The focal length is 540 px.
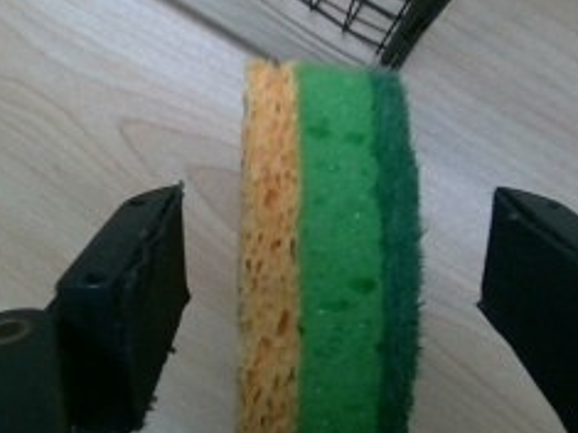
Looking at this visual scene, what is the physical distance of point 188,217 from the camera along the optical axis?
17.9cm

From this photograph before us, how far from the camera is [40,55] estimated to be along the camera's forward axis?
0.591ft

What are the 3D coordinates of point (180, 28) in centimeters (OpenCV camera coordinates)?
(-3.7, -6.4, 18.0)

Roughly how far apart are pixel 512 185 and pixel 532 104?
2.8cm

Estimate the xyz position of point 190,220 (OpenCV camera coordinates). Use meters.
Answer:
(-0.033, 0.001, 0.179)

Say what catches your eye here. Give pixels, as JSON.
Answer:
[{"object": "sponge", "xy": [328, 274]}]

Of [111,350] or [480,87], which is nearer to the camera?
[111,350]

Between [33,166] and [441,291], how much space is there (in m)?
0.143

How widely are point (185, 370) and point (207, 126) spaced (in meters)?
0.081

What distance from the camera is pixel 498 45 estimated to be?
0.581 feet

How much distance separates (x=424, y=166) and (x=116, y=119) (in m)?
0.105

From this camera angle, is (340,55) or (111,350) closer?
(111,350)

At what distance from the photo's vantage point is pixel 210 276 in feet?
0.588

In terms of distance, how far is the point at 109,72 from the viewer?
180 millimetres

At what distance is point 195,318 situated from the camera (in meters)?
0.179

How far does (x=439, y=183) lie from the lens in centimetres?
17.7

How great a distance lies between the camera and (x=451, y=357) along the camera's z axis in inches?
6.96
